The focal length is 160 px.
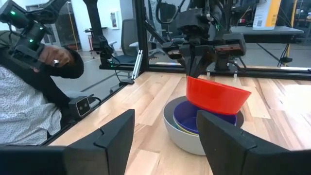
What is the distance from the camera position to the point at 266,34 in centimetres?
84.8

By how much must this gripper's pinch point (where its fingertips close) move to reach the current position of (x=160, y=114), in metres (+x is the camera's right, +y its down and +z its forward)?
(0.007, 0.052, 0.317)

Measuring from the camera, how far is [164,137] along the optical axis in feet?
1.126

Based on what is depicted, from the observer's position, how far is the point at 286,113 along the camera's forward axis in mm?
392

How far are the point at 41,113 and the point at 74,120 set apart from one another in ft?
1.156

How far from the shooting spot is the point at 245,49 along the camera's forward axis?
318mm

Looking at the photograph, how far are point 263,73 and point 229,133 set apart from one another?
2.261ft

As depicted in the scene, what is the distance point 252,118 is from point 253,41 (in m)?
0.688

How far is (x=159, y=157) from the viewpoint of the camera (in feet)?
0.967

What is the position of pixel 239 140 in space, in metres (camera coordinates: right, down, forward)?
(0.035, 0.021, 0.064)

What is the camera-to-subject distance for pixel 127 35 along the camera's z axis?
2419 millimetres

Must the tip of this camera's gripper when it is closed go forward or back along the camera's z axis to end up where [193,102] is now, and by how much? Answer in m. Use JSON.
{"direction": "forward", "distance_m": 0.179}

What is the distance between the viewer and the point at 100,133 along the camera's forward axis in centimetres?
6.9

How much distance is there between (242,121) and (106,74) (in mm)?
3156

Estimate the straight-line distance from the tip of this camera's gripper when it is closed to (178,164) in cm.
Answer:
20.8

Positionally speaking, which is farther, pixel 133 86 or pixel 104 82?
pixel 104 82

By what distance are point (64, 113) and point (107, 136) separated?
0.799 metres

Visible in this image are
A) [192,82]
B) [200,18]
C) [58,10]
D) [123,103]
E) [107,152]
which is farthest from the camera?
[123,103]

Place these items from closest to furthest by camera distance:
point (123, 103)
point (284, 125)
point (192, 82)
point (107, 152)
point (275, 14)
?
point (107, 152), point (192, 82), point (284, 125), point (123, 103), point (275, 14)

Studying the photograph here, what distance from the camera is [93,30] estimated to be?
29.60 inches

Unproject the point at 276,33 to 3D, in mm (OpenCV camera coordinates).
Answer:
(660, -292, 837)

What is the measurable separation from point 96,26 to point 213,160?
80.4cm

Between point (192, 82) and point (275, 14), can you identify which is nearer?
point (192, 82)

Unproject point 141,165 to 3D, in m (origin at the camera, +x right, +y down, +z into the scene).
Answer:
(-0.022, 0.138, 0.280)

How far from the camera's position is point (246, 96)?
0.265m

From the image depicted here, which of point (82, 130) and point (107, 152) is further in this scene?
point (82, 130)

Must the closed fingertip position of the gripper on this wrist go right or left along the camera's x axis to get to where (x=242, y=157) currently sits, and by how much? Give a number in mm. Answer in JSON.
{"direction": "right", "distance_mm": 24}
